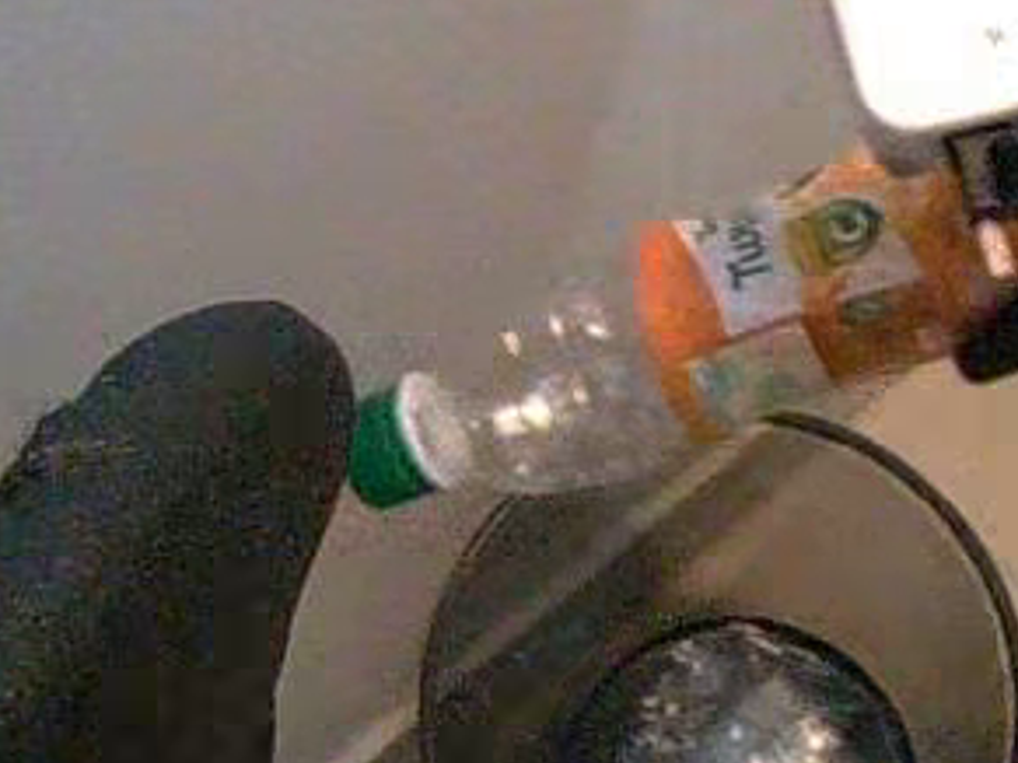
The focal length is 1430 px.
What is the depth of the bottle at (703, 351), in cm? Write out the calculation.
Physical span ≈ 4.6 cm
Edge pixels: (653, 226), (734, 427)
Span in pixels = √((734 - 653)² + (427 - 226)²) = 217 px
Distance = focal length · physical span / span in pixels = 1430 · 4.6 / 217 = 30.3 cm
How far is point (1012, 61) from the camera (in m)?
0.199
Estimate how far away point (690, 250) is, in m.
0.297
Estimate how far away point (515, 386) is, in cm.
31.1
